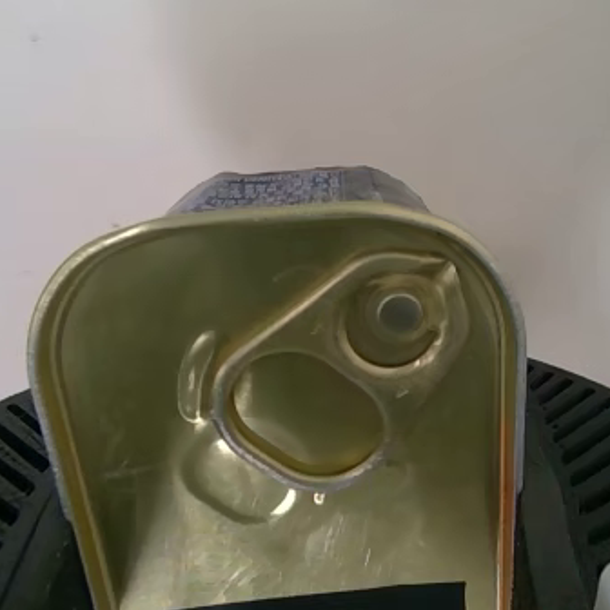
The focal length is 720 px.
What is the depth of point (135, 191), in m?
0.18
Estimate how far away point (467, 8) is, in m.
0.17
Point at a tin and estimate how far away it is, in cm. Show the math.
Location: (378, 531)
Edges: (57, 483), (514, 483)
Size in pixels = 514 - 57 = 457 px
True size ~ 5.3 cm
Distance = focal length * true size / size in pixels = 720 * 5.3 / 457 = 8.4 cm
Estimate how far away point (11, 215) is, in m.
0.18
